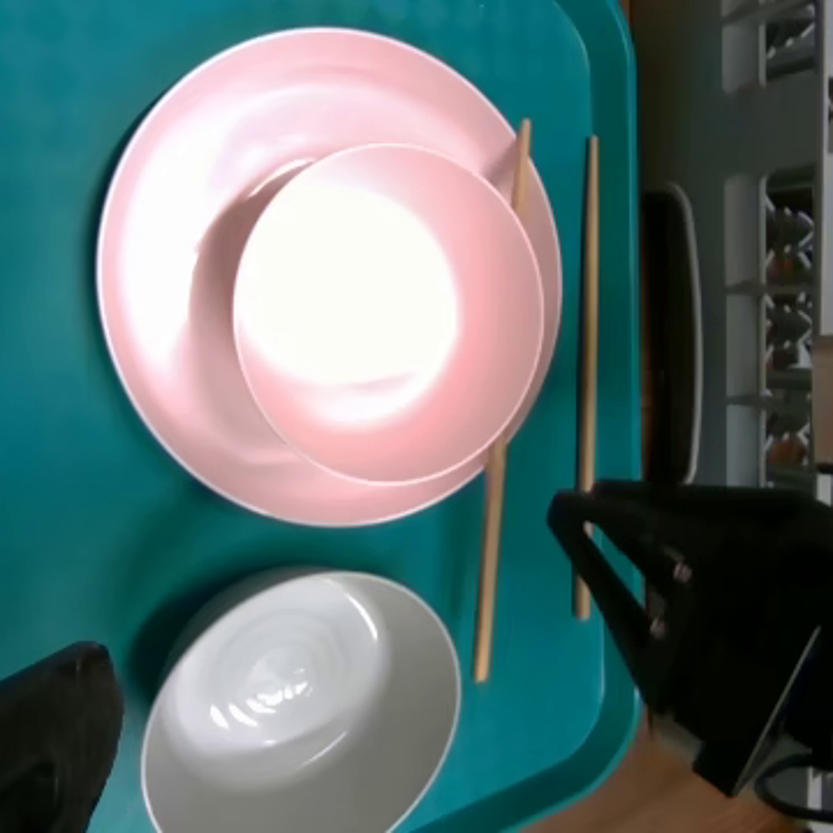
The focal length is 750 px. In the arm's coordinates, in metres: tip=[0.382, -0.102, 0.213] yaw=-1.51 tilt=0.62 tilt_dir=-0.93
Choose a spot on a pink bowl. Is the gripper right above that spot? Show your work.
Pink bowl: at (389, 320)
Where the gripper would land: (189, 447)
Gap right in the picture: about 0.084 m
Gap up in the picture: about 0.044 m
Picture right, in the arm's axes = (cos(yaw), sin(yaw)) = (cos(-1.51), sin(-1.51)) = (0.061, -0.998)
Picture up, in the arm's axes = (-sin(yaw), cos(yaw)) = (0.998, 0.061)
Move = gap right * picture right + gap up * picture up = 0.084 * (0.061, -0.998) + 0.044 * (0.998, 0.061) = (0.049, -0.081) m
Goal = tip + move = (0.382, -0.102) + (0.049, -0.081) = (0.431, -0.183) m
Distance to move = sqrt(0.049^2 + (-0.081)^2) = 0.095 m
Lined up (within 0.02 m)? 0.095 >= 0.02, so no
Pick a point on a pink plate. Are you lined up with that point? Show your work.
Pink plate: at (306, 93)
Where the gripper would land: (189, 447)
Gap right in the picture: about 0.048 m
Gap up in the picture: about 0.128 m
Picture right, in the arm's axes = (cos(yaw), sin(yaw)) = (cos(-1.51), sin(-1.51)) = (0.061, -0.998)
Picture up, in the arm's axes = (-sin(yaw), cos(yaw)) = (0.998, 0.061)
Move = gap right * picture right + gap up * picture up = 0.048 * (0.061, -0.998) + 0.128 * (0.998, 0.061) = (0.131, -0.040) m
Goal = tip + move = (0.382, -0.102) + (0.131, -0.040) = (0.513, -0.142) m
Distance to move = sqrt(0.131^2 + (-0.040)^2) = 0.137 m
Lined up (within 0.02 m)? 0.137 >= 0.02, so no
